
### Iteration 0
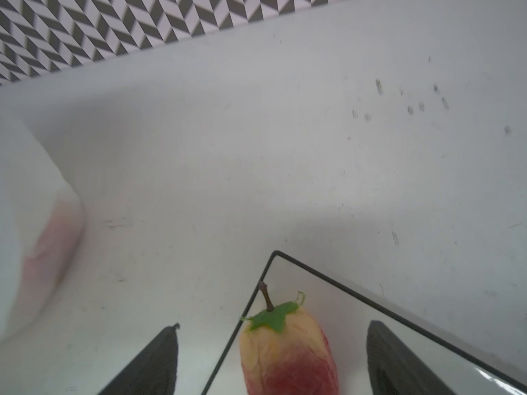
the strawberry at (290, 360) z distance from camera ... 123 mm

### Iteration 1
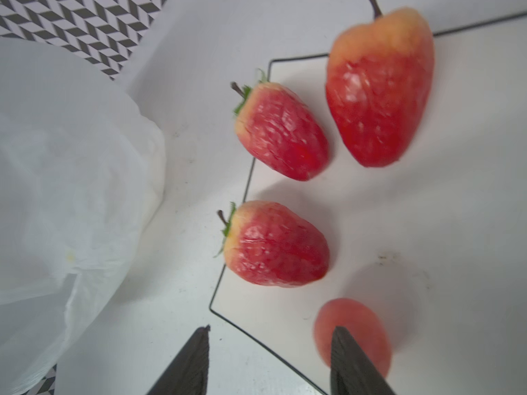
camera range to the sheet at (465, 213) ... 129 mm
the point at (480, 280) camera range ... 121 mm
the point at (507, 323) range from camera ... 114 mm
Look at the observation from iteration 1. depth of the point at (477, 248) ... 124 mm
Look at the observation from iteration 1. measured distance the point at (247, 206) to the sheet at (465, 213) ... 121 mm
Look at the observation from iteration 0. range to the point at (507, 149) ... 211 mm
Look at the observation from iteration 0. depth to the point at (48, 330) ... 207 mm
